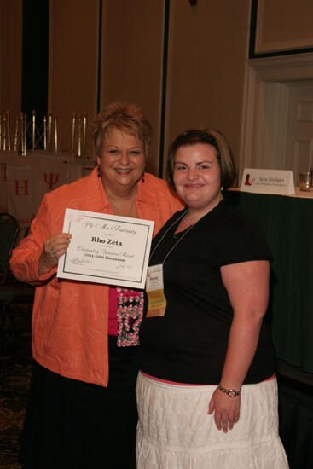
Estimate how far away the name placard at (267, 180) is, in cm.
303.7
